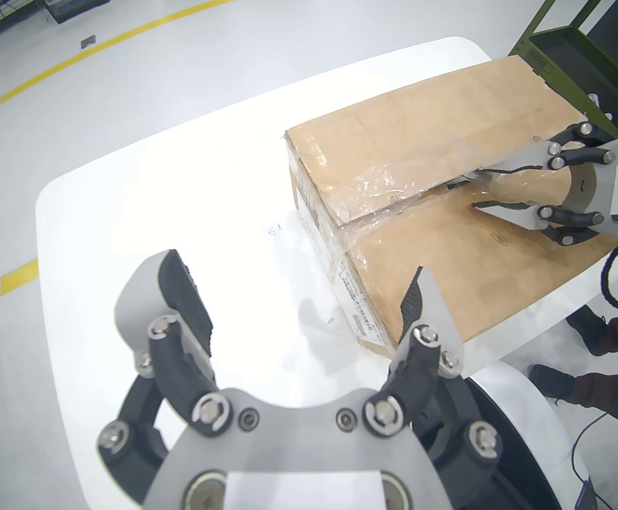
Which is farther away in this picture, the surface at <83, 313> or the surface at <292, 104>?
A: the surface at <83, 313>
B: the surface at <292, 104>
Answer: B
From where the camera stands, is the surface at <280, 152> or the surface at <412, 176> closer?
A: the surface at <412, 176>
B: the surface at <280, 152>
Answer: A
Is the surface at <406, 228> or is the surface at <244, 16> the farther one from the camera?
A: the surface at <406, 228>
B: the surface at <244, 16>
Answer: B
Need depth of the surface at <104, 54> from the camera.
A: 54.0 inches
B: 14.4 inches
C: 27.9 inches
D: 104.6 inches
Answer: A
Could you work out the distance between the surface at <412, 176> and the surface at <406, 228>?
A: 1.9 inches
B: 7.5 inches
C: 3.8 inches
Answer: A
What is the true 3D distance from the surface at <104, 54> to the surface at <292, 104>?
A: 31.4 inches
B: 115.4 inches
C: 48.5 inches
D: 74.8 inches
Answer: D
